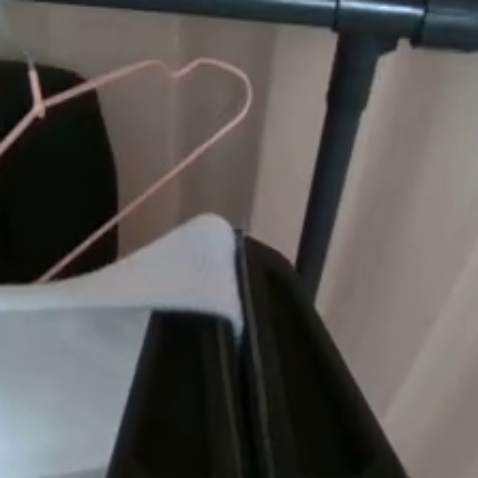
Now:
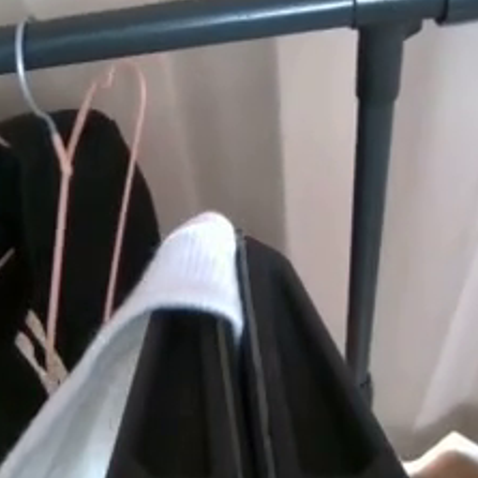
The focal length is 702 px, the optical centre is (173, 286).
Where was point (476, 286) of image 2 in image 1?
[424, 355]
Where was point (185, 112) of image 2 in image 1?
[179, 113]
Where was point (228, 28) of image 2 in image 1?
[216, 3]
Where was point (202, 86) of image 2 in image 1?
[200, 91]
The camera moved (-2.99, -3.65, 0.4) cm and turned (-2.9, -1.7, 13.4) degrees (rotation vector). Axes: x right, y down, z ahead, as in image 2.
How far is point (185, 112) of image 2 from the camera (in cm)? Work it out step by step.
Same point in image 1: (179, 113)
Lens distortion: small
With the camera's turn undone = (179, 113) rotated by (2.9, 1.7, -13.4) degrees = (155, 76)
Parallax in y = 76 - 112 = -36 px
Pixels from centre = 76 - 286 = -210 px
Depth = (focal length · move down - pixels from centre · move ahead) / parallax = (702 · (-3.65) - (-210) · 0.4) / (-36) = (-2562.3 - (-84)) / (-36) = -2478.3 / (-36) = 68.8 cm
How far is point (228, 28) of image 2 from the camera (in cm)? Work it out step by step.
Same point in image 1: (216, 3)
Lens distortion: small
With the camera's turn undone = (216, 3) rotated by (2.9, 1.7, -13.4) degrees = (165, -44)
Parallax in y = -44 - 28 = -72 px
Pixels from centre = -44 - 286 = -330 px
Depth = (focal length · move down - pixels from centre · move ahead) / parallax = (702 · (-3.65) - (-330) · 0.4) / (-72) = (-2562.3 - (-132)) / (-72) = -2430.3 / (-72) = 33.8 cm
